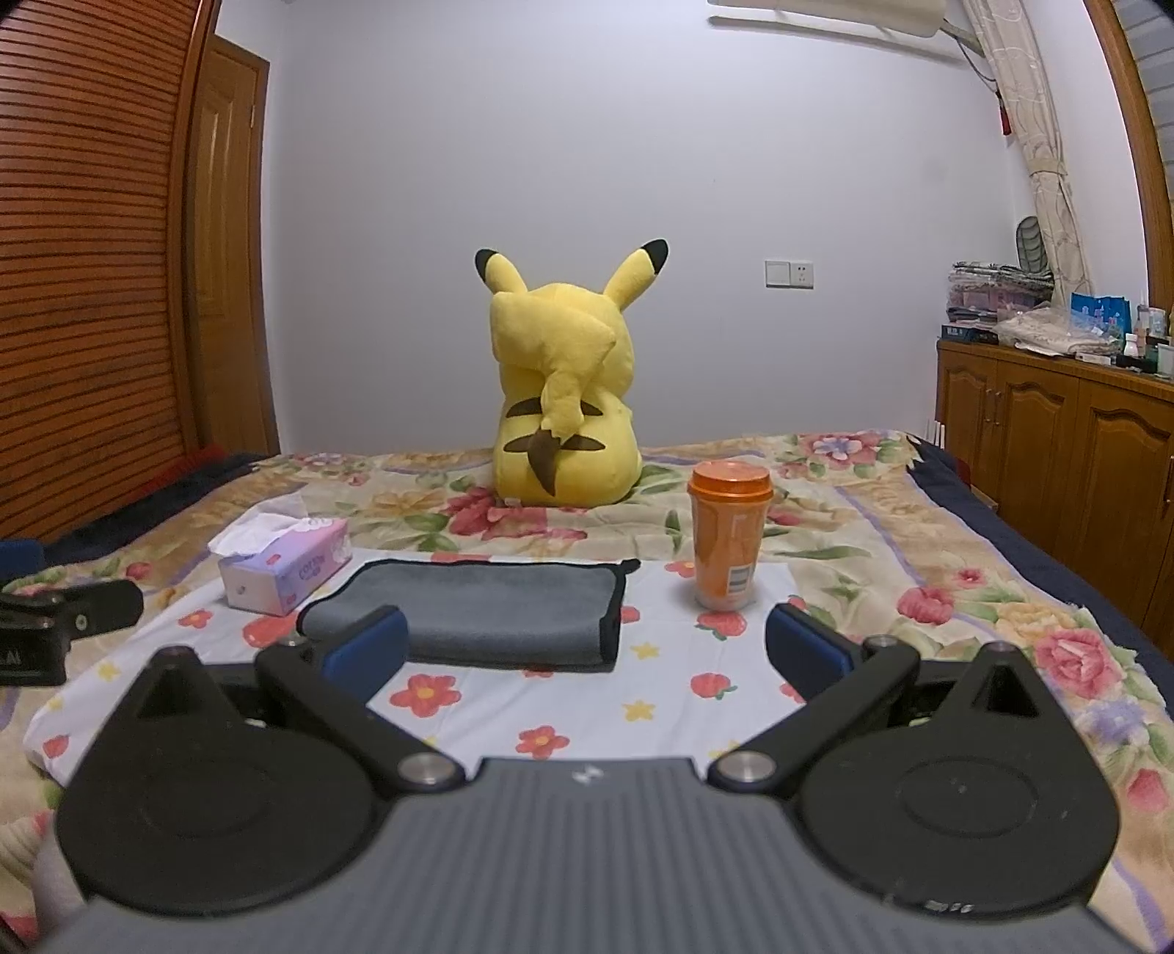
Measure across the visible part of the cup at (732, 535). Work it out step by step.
Physical size: about 6.8 cm
Edges: (693, 538), (762, 533)
Size in the image = sqrt((762 - 693)^2 + (538 - 533)^2) = 69 px
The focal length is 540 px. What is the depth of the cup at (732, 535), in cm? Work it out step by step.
Distance from the camera = focal length * physical size / size in the image = 540 * 6.8 / 69 = 53.2 cm
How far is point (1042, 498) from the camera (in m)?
1.133
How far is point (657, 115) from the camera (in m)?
1.582
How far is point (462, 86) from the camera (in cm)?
158.1
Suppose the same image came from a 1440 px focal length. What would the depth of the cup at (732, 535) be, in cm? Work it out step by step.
Distance from the camera = focal length * physical size / size in the image = 1440 * 6.8 / 69 = 141.9 cm
